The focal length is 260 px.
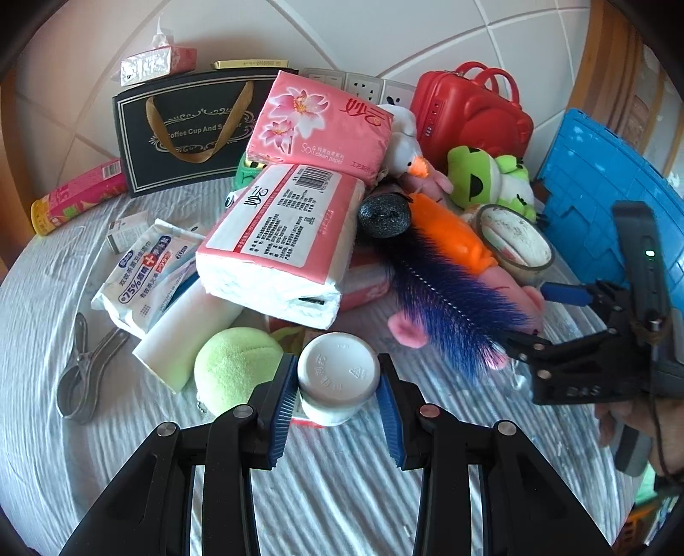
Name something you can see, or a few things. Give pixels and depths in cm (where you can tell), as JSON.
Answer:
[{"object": "green tennis ball", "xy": [235, 368], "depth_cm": 14.4}, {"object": "blue crate", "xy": [607, 188]}, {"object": "black gift bag", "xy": [188, 133], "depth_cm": 28.9}, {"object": "wipes pack", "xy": [145, 278], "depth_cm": 19.0}, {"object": "grey clamp", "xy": [81, 377]}, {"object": "blue feather brush", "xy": [449, 300], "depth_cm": 18.6}]

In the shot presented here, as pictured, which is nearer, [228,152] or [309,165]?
[309,165]

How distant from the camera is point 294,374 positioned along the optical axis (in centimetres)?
10.7

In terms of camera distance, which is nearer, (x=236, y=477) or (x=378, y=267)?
(x=236, y=477)

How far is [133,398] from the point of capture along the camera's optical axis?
15.4cm

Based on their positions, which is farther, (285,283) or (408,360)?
(408,360)

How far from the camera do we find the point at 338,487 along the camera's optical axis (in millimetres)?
148

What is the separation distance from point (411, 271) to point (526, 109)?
0.85 meters

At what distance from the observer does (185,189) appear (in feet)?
1.13

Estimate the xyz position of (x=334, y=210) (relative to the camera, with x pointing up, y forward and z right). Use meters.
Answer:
(0.053, 0.166, -0.002)

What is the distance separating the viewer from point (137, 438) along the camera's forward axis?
0.14 meters

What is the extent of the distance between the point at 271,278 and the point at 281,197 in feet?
0.20

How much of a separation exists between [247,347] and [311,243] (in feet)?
0.24

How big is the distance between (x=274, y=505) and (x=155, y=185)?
0.45 meters

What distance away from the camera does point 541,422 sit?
7.48 inches

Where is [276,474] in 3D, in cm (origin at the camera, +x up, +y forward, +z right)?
(-12.5, 14.7, -4.2)

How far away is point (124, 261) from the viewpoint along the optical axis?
0.597 feet

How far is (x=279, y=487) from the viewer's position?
0.14 meters
